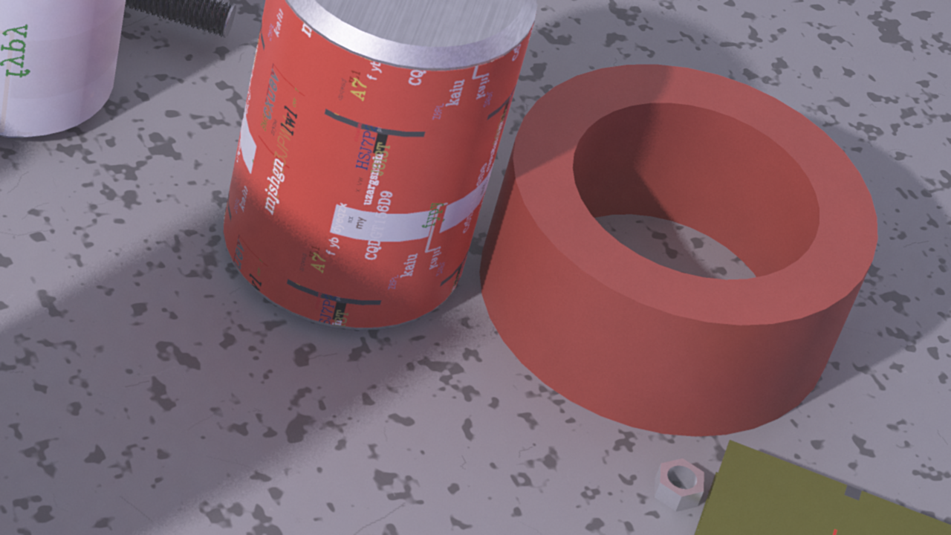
### What distance separates the can seen at [370, 151] from the camera? Reply in plain English.
In this image, the depth of the can seen at [370, 151] is roughly 69.5 cm.

### Compute the depth difference, the point at [848, 54] minus the point at [383, 273]. Reply in plain English.
The distance from the camera to the point at [848, 54] minus the distance to the point at [383, 273] comes out to 16.8 cm.

### How far does the nut seen at [683, 476] lie from the point of view of this shot? Reply in plain English.
The depth of the nut seen at [683, 476] is 73.1 cm.

